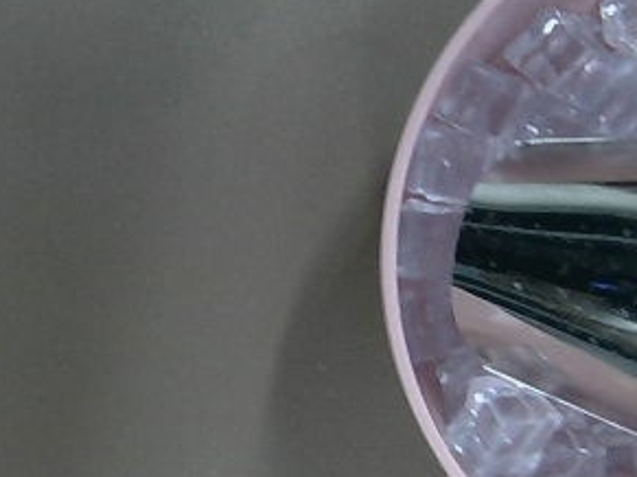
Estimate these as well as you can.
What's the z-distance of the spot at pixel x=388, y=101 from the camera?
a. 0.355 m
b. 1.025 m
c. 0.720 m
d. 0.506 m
a.
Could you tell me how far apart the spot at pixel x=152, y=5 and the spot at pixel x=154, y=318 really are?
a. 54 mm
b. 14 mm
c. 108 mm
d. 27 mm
c.
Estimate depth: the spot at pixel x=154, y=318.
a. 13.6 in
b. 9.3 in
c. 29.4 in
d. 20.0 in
a.
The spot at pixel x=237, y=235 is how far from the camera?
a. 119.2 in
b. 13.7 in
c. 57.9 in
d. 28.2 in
b.
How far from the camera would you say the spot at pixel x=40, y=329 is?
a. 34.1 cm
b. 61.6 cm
a.
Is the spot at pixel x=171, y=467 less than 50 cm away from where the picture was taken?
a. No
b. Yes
b.
